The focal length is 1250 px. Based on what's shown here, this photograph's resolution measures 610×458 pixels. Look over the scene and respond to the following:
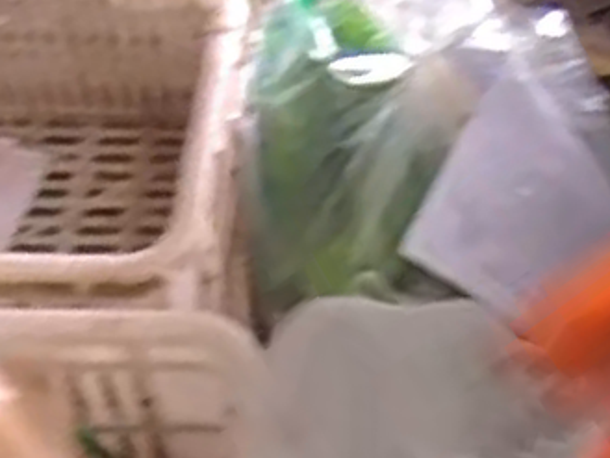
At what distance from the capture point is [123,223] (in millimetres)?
926

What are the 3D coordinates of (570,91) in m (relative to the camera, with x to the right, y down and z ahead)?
(0.156, -0.080, 0.719)

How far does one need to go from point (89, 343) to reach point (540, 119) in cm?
29.8

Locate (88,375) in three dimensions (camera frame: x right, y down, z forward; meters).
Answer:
(-0.101, 0.068, 0.604)

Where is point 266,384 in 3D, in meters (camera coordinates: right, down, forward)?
(-0.016, 0.067, 0.548)

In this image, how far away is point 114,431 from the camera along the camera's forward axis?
0.633m

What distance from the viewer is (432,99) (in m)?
0.750

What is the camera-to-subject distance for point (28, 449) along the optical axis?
53.5 centimetres

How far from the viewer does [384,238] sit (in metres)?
0.710

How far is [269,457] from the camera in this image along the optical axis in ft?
1.700

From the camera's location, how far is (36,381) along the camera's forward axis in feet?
1.940

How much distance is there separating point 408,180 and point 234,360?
0.210 meters

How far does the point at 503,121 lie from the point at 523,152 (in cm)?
2.2

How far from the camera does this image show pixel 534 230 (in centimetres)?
71.1

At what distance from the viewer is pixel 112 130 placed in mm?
986

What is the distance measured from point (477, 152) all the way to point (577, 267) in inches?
3.66

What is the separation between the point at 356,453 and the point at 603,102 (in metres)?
0.338
